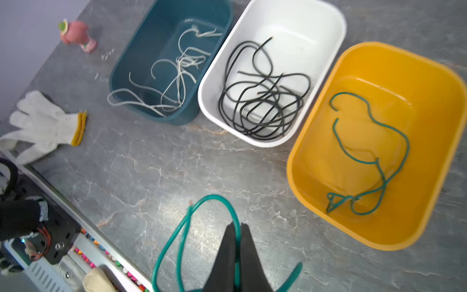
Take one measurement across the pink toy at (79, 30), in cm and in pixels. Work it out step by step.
Physical size ~ 4.9 cm
Edge pixels: (74, 43), (83, 22)
Size in the image = sqrt((83 - 74)**2 + (43 - 22)**2) = 23 px
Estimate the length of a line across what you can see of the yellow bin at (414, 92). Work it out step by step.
Physical size ~ 24.7 cm
Edge pixels: (341, 230), (414, 54)
Size in the image = sqrt((414 - 341)**2 + (230 - 54)**2) = 191 px
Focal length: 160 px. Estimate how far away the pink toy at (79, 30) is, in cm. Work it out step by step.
Distance from the camera = focal length * physical size / size in the image = 160 * 4.9 / 23 = 34.1 cm
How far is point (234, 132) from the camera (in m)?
0.238
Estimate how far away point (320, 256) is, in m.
0.249
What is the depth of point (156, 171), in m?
0.313
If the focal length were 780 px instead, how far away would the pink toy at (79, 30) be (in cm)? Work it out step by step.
Distance from the camera = focal length * physical size / size in the image = 780 * 4.9 / 23 = 166.2 cm
